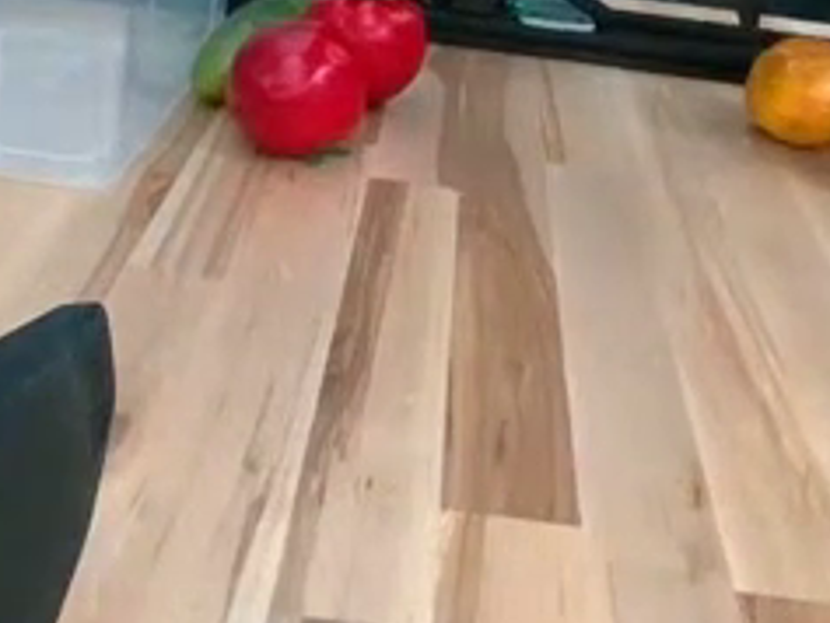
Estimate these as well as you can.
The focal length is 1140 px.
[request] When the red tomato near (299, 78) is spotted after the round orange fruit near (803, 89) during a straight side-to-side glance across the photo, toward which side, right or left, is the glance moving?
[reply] left
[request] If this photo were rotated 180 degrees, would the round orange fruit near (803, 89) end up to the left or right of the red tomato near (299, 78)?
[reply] left
